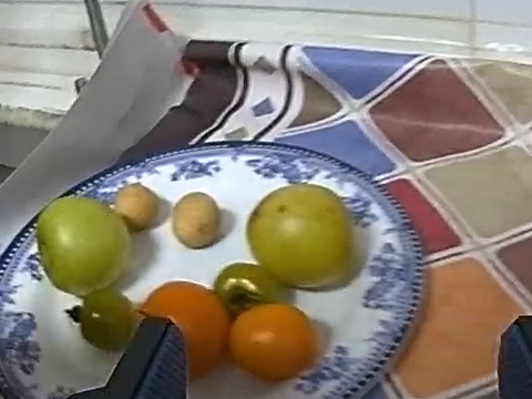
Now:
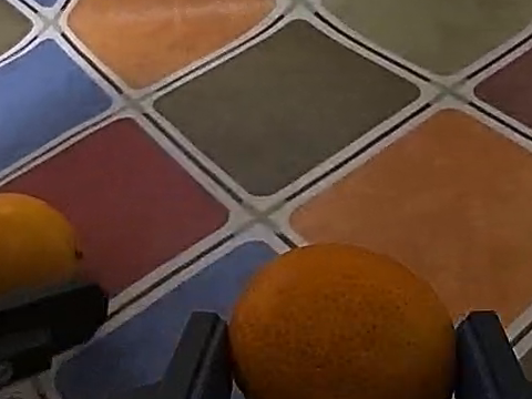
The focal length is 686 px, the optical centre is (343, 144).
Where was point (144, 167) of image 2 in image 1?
out of view
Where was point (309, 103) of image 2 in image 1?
out of view
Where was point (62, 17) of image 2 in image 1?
out of view
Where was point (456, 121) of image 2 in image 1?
out of view
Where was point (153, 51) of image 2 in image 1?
out of view
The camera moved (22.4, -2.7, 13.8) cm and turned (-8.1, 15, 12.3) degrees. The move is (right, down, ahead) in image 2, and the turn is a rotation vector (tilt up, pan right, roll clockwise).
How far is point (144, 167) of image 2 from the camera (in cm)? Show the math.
Same point in image 1: out of view, so can't triangulate
Estimated depth: about 21.0 cm
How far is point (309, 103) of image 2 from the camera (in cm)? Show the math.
Same point in image 1: out of view, so can't triangulate
Estimated depth: about 22.7 cm
